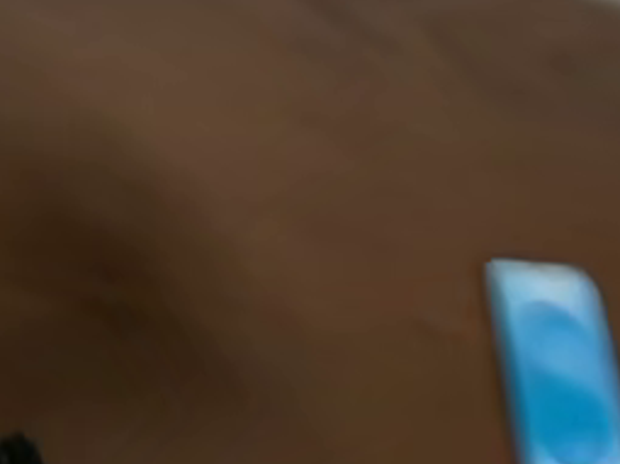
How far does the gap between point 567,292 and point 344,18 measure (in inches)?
9.62

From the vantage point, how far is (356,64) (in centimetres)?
53.7

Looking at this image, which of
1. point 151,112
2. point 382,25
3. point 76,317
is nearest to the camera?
point 76,317

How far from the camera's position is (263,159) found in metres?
0.470

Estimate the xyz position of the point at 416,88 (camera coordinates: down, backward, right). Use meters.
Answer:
(-0.100, -0.545, 0.075)

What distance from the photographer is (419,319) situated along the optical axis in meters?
0.447

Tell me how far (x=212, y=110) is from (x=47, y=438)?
0.680ft

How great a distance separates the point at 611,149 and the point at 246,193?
0.297m

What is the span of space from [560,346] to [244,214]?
0.663 ft

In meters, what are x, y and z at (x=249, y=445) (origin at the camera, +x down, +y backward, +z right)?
(0.101, -0.382, -0.027)

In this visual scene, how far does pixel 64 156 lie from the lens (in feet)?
1.411

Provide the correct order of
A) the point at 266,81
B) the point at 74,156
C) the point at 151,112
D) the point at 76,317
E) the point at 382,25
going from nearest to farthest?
the point at 76,317 < the point at 74,156 < the point at 151,112 < the point at 266,81 < the point at 382,25

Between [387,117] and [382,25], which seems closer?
[387,117]

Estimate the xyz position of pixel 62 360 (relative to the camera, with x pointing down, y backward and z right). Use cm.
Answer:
(5.8, -37.6, -11.0)

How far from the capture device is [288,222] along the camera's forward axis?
0.454 m

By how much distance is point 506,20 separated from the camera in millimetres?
618

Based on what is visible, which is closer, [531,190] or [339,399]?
[339,399]

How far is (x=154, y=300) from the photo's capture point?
1.329 feet

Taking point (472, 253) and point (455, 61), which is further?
point (455, 61)

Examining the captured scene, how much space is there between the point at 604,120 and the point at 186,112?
32.8 cm

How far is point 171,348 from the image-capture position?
1.296 ft

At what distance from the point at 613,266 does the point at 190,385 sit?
29.9cm

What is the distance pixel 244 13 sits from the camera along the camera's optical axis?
0.525 meters
